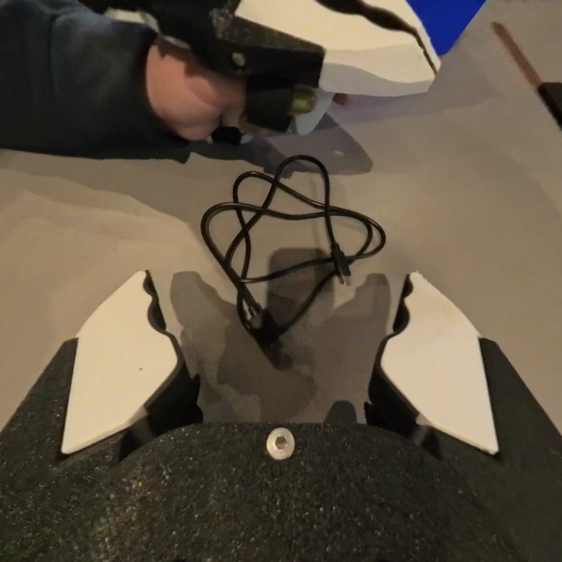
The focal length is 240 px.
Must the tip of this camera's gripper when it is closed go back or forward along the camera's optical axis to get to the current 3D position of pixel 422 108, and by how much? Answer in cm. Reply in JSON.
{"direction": "forward", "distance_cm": 10.9}

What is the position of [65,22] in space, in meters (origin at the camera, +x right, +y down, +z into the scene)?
(-0.125, -0.149, 0.136)

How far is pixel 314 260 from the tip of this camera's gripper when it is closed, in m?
0.040

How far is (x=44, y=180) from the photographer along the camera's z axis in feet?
0.588

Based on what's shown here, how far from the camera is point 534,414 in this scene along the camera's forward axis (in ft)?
0.189

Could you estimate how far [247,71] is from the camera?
10.5 cm

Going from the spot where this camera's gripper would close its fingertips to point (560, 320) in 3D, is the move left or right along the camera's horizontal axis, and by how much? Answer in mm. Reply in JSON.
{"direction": "right", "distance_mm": 219}

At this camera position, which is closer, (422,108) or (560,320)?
(560,320)

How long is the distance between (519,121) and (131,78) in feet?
1.238

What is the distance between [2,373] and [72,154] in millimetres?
162

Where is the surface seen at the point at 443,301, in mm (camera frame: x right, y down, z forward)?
(65, 8, 95)

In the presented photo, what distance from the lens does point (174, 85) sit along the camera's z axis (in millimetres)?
132

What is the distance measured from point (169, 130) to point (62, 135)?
0.251ft

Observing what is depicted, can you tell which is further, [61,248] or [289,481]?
[61,248]

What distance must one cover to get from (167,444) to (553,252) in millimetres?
311

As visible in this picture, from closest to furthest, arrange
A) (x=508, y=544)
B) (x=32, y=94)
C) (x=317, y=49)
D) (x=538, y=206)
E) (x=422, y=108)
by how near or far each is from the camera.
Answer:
(x=508, y=544)
(x=317, y=49)
(x=32, y=94)
(x=538, y=206)
(x=422, y=108)

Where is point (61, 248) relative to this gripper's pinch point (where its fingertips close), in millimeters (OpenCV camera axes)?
(-153, -12, 22)

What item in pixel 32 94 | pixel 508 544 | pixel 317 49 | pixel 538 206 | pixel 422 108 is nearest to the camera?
pixel 508 544

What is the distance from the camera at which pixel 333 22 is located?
3.95 inches

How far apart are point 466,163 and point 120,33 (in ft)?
0.957

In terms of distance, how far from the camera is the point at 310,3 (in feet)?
0.332

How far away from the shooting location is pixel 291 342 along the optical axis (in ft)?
0.524

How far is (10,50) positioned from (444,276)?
322 millimetres

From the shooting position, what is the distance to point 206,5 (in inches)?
3.77

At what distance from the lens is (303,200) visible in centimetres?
19.8

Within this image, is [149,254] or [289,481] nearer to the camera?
[289,481]

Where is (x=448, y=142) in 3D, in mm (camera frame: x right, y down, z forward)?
(170, -140, 238)
